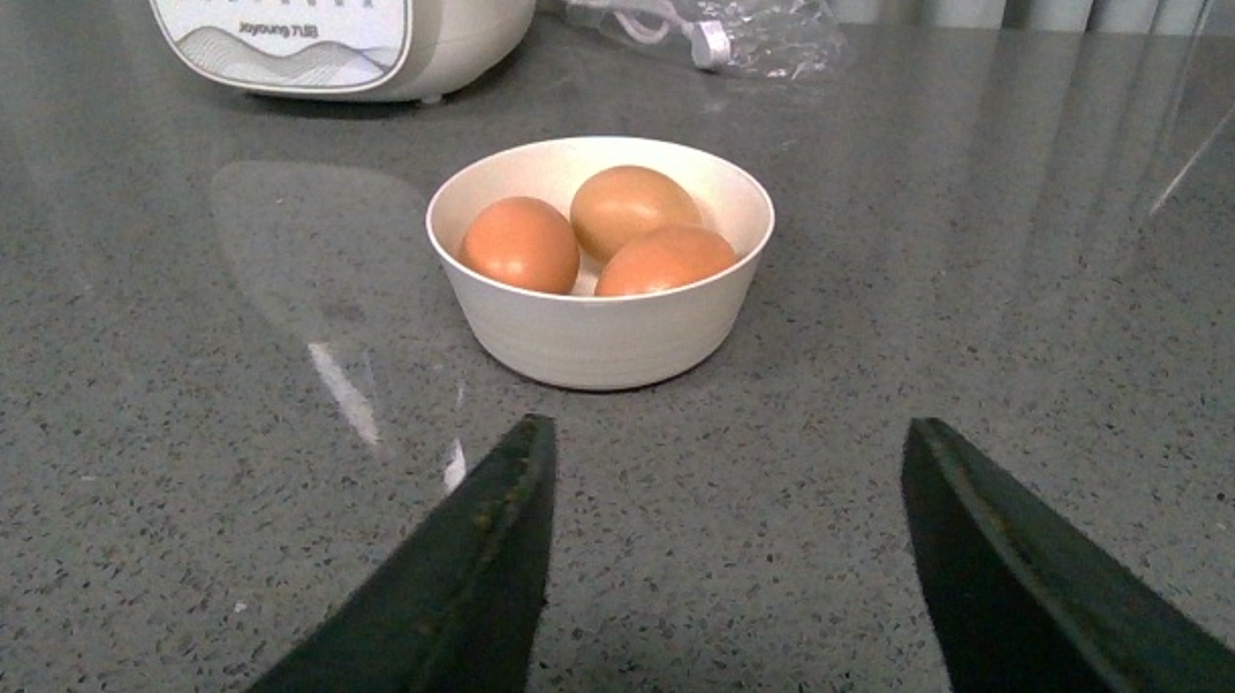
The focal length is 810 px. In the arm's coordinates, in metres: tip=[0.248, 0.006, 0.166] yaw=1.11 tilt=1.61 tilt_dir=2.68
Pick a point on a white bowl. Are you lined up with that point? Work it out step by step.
White bowl: pixel (574, 339)
Spot straight below the gripper: below the image
Gap right in the image ≈ -0.031 m
Gap up in the image ≈ 0.124 m
Image right, in the arm's axes = (cos(yaw), sin(yaw)) = (cos(1.11), sin(1.11)) = (0.445, 0.896)
Image up, in the arm's axes = (-sin(yaw), cos(yaw)) = (-0.896, 0.445)
Move = gap right × image right + gap up × image up = -0.031 × (0.445, 0.896) + 0.124 × (-0.896, 0.445) = (-0.125, 0.027) m
New position = tip + move = (0.248, 0.006) + (-0.125, 0.027) = (0.123, 0.033) m
Length of the move = √((-0.125)² + 0.027²) = 0.128 m
Lined up (within 0.02 m)? 0.128 ≥ 0.02, so no
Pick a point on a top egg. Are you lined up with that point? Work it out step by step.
Top egg: pixel (623, 201)
Spot straight below the gripper: below the image
Gap right in the image ≈ -0.018 m
Gap up in the image ≈ 0.192 m
Image right, in the arm's axes = (cos(yaw), sin(yaw)) = (cos(1.11), sin(1.11)) = (0.445, 0.896)
Image up, in the arm's axes = (-sin(yaw), cos(yaw)) = (-0.896, 0.445)
Move = gap right × image right + gap up × image up = -0.018 × (0.445, 0.896) + 0.192 × (-0.896, 0.445) = (-0.180, 0.069) m
New position = tip + move = (0.248, 0.006) + (-0.180, 0.069) = (0.068, 0.075) m
Length of the move = √((-0.180)² + 0.069²) = 0.193 m
Lined up (within 0.02 m)? 0.193 ≥ 0.02, so no
